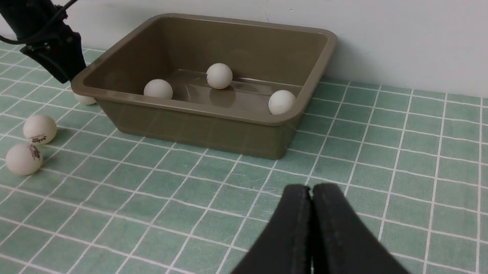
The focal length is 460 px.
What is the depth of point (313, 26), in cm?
70.6
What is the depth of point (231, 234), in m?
0.50
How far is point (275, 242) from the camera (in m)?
0.09
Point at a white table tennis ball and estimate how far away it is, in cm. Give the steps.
Pixel: (23, 156)
Opposite edges: (23, 144), (23, 175)
Apparent size = 175 - 144 = 31 px
Real size: about 3.9 cm
Depth = focal length * real size / apparent size = 460 * 3.9 / 31 = 57.9 cm
